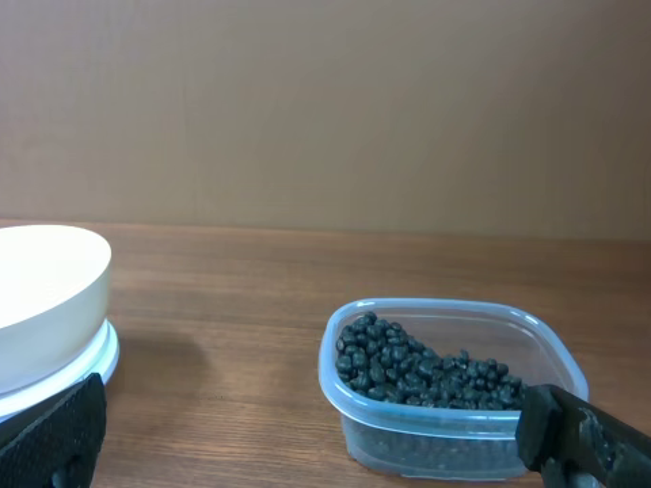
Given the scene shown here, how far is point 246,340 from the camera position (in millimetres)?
405

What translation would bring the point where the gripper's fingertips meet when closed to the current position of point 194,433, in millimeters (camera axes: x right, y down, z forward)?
(-92, 100, 216)

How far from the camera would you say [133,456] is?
293 millimetres

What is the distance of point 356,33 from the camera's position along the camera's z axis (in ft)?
1.728

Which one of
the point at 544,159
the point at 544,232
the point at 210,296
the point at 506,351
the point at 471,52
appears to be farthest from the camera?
the point at 544,232

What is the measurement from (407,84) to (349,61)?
0.078m

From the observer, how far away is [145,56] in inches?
21.76

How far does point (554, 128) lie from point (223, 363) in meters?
0.491

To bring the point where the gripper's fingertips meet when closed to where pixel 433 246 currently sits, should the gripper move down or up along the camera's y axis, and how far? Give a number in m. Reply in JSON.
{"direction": "up", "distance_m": 0.032}

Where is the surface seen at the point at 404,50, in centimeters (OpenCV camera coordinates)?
(9.6, -23.5, 53.3)

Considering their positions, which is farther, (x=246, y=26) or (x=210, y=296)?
(x=246, y=26)

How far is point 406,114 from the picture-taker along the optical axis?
565 mm

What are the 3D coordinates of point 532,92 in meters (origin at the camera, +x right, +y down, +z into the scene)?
(0.256, -0.187, 0.544)

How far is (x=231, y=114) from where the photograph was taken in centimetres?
57.8

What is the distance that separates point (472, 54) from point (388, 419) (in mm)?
458

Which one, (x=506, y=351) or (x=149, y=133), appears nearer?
(x=506, y=351)

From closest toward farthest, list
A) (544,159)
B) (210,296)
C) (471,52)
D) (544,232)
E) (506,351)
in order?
1. (506,351)
2. (210,296)
3. (471,52)
4. (544,159)
5. (544,232)

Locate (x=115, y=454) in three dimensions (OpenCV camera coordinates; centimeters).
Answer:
(-14.2, 14.3, 29.4)

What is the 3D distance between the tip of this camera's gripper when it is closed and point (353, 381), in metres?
0.173

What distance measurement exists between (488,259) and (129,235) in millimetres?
486

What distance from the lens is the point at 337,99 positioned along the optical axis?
1.842 feet

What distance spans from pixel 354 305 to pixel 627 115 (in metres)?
0.467

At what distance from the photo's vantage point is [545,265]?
0.553 metres

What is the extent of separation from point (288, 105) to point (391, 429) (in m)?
0.441

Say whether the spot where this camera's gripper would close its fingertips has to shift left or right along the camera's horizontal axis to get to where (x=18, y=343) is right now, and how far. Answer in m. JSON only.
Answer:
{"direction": "left", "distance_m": 0.185}

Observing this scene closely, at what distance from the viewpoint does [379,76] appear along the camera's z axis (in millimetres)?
547
